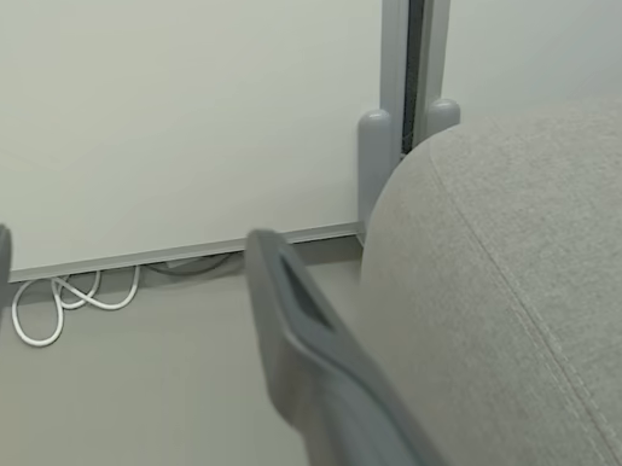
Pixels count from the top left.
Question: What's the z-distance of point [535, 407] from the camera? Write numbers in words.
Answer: Thirty centimetres

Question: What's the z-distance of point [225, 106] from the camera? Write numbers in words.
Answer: Seventy-one centimetres

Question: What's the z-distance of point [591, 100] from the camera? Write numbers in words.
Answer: Fifty-one centimetres

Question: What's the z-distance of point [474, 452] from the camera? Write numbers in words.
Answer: Thirty-three centimetres

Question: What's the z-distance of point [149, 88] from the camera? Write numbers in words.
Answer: Sixty-seven centimetres

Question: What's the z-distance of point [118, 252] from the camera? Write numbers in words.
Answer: Seventy-nine centimetres

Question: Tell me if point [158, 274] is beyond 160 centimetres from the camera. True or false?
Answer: False

